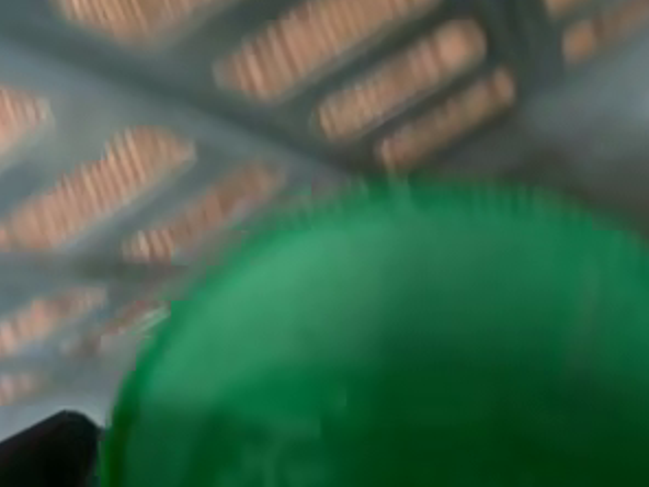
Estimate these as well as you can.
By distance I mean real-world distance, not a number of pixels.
- What is the Euclidean distance between the spot at (14, 356) and the spot at (472, 104)?
- 0.093 meters.
- The spot at (645, 202) or the spot at (110, 209), farther from camera?
- The spot at (645, 202).
- Need to know if the spot at (14, 356) is further from the camera than the spot at (253, 341). Write 1 for yes and 0 for no.
- 1
